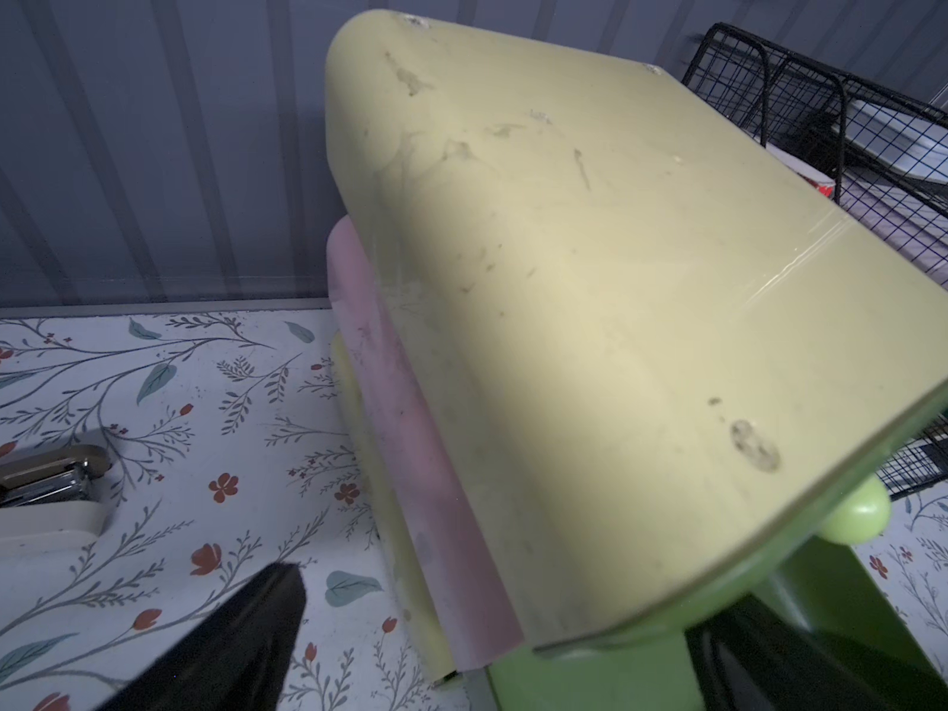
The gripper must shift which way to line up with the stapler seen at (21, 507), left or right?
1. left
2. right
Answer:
1.
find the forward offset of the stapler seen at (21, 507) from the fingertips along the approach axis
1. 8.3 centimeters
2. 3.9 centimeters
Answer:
1.
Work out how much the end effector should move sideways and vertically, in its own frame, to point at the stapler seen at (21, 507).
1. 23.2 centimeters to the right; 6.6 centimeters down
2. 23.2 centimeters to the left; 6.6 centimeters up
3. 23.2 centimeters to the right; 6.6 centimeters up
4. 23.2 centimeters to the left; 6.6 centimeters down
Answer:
4.
